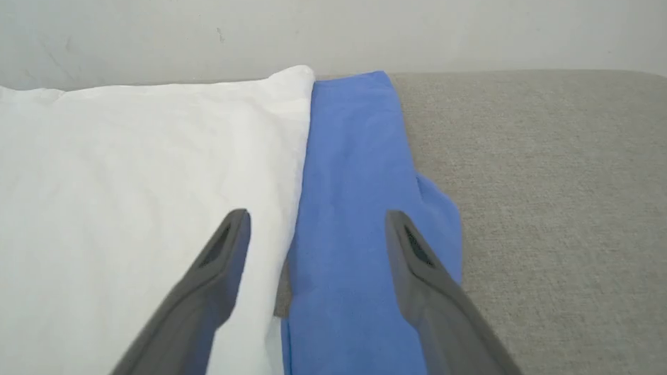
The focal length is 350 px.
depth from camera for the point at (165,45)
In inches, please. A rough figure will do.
about 19 inches
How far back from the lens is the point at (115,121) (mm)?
about 300 millimeters
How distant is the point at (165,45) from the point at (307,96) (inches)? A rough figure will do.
about 12 inches
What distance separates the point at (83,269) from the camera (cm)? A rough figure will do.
about 19 centimeters
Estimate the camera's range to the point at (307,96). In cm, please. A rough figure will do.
about 31 centimeters
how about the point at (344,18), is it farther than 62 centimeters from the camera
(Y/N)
N
